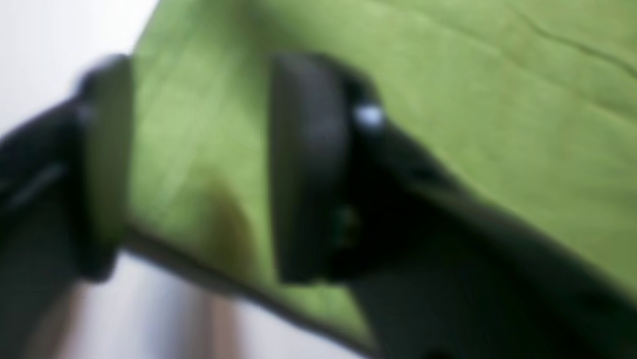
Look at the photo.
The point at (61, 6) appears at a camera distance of 138 millimetres.
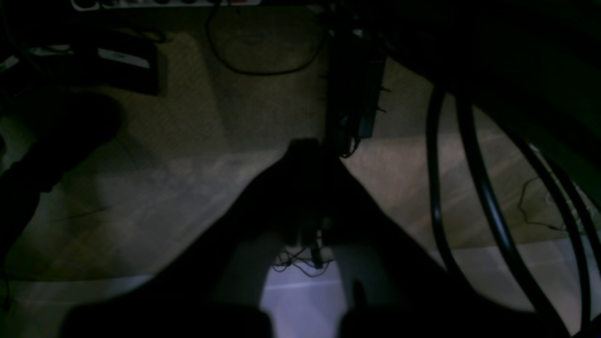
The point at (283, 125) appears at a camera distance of 498 millimetres.
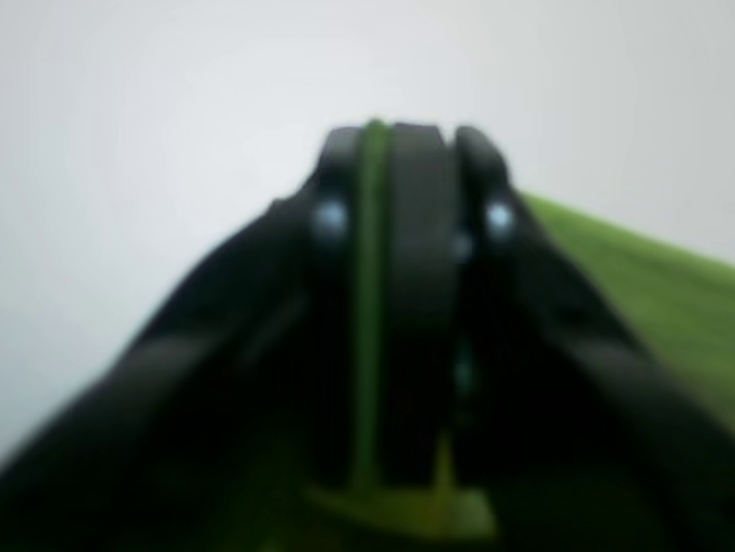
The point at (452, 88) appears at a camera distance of 173 millimetres.
